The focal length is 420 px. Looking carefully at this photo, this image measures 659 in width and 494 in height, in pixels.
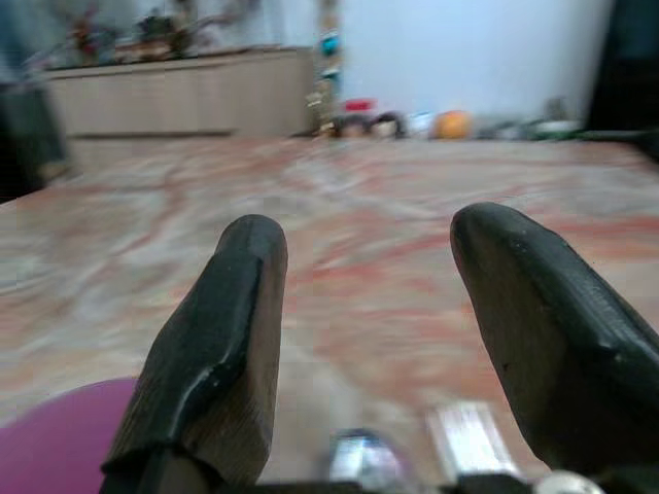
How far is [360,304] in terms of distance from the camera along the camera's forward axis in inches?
12.64

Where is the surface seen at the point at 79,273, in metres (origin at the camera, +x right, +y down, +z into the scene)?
(-0.235, 0.031, 0.399)

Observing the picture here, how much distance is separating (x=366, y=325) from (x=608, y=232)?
280 millimetres

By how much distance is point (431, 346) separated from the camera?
0.892 ft

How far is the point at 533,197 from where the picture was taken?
50.1 cm

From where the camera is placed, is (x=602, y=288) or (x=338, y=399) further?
(x=338, y=399)

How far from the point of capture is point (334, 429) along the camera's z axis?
0.218 meters

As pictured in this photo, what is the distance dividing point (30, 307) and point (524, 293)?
400mm

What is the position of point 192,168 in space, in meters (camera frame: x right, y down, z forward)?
(-0.242, -0.133, 0.760)

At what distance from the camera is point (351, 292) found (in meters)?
0.337

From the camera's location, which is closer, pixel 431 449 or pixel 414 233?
pixel 431 449

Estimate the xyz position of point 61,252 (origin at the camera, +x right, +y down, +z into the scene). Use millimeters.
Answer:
(-283, 12, 447)

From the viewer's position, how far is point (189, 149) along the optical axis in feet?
2.808

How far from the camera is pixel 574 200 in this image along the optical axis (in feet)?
1.594

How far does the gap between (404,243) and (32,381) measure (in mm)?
315

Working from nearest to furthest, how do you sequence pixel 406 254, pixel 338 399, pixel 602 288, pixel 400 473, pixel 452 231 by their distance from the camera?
1. pixel 602 288
2. pixel 452 231
3. pixel 400 473
4. pixel 338 399
5. pixel 406 254

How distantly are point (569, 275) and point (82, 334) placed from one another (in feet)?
1.101

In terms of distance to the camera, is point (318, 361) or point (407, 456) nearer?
point (407, 456)

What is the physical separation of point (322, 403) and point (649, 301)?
0.251 meters

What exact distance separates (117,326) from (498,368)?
305 mm

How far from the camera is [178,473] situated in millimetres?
64

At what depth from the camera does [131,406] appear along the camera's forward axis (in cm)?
6.6

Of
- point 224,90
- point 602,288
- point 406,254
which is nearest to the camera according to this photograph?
point 602,288
